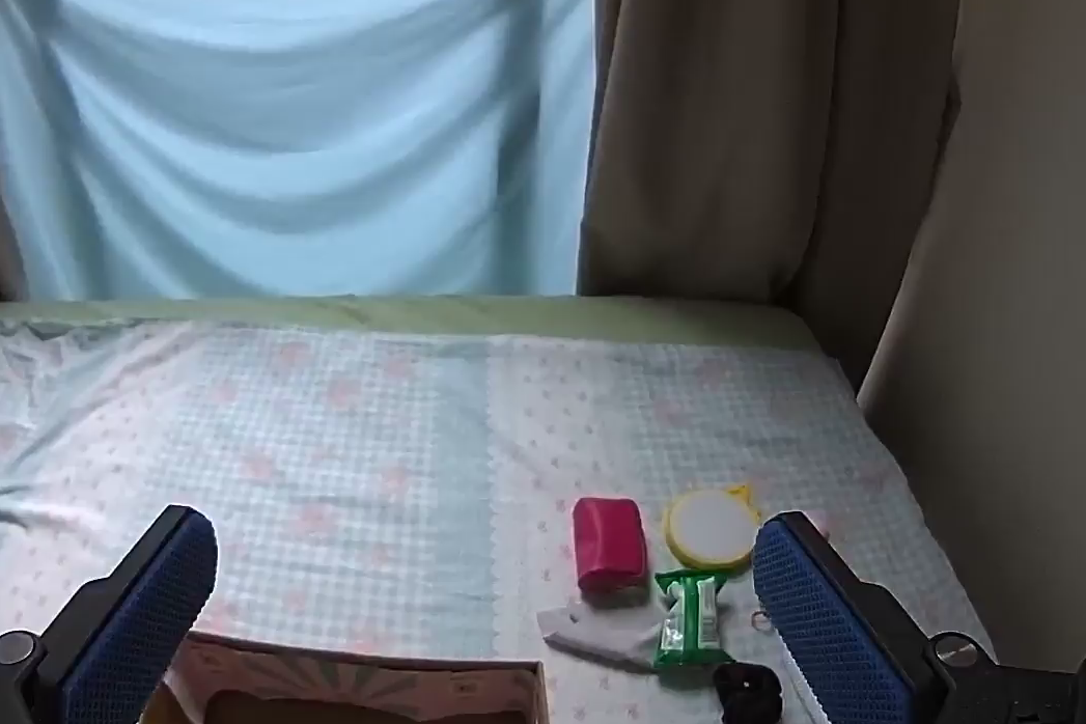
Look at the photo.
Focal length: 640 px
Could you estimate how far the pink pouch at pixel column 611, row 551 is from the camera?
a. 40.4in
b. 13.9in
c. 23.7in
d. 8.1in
c
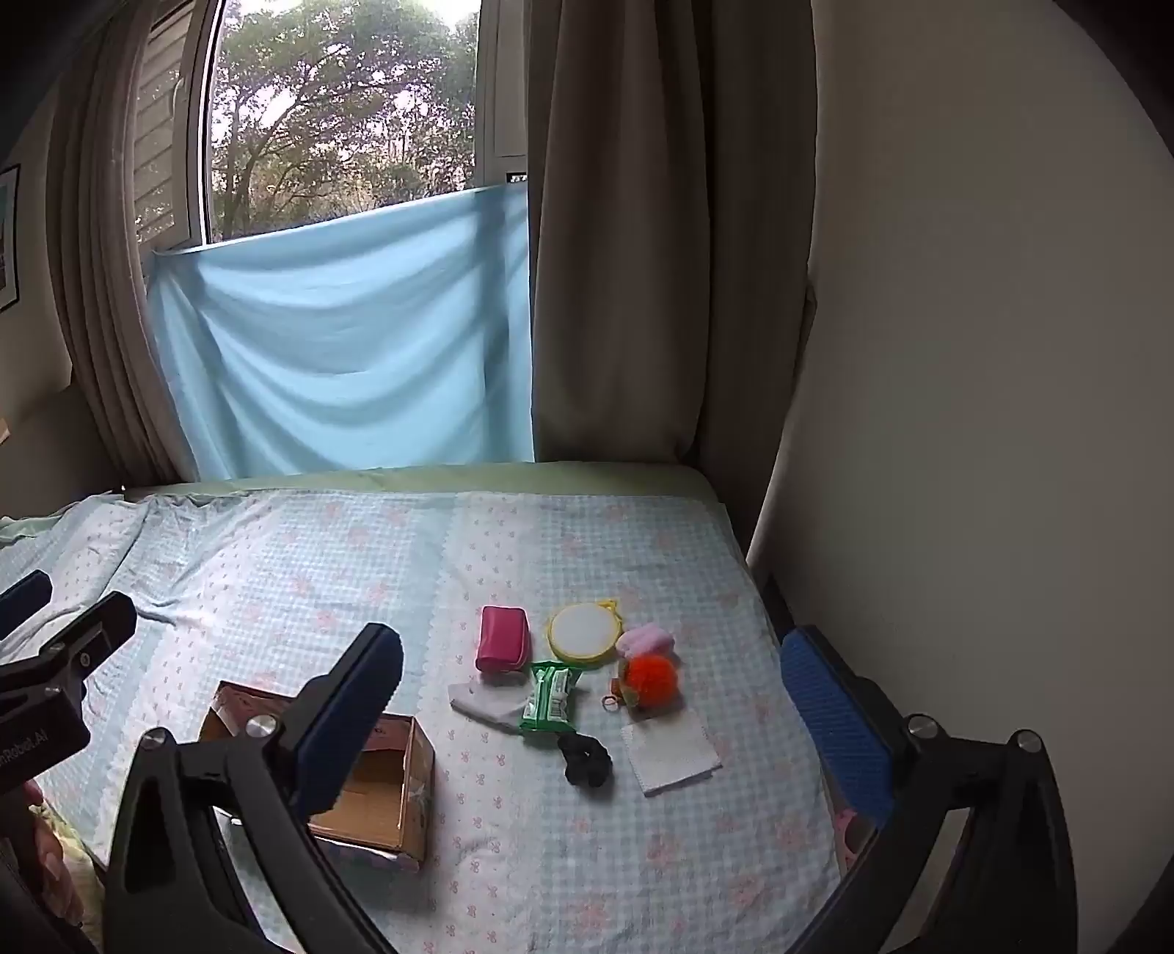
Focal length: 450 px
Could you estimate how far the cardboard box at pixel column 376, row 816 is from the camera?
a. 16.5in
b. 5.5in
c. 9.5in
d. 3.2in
a
